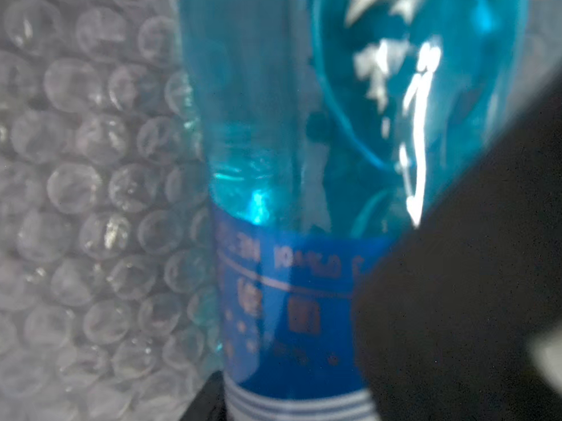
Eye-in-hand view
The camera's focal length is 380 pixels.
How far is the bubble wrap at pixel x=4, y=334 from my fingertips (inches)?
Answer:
3.0 in
